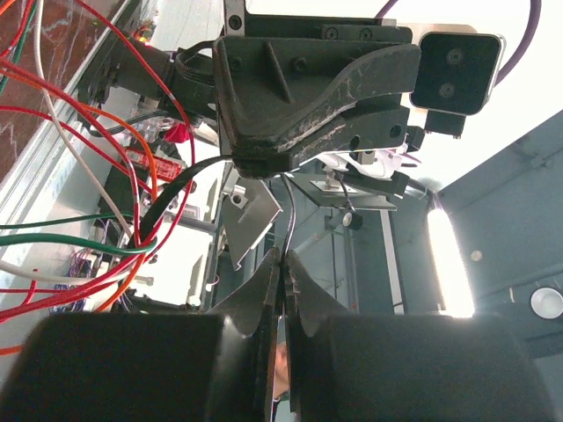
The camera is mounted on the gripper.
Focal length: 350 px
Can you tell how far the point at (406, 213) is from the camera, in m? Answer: 2.913 meters, roughly.
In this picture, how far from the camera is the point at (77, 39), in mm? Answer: Its depth is about 303 millimeters.
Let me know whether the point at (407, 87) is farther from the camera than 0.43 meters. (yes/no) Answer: no
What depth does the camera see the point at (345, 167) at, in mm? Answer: The depth is 491 millimeters.
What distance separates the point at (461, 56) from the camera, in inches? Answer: 7.3 inches or so.
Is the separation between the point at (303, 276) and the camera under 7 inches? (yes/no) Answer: yes
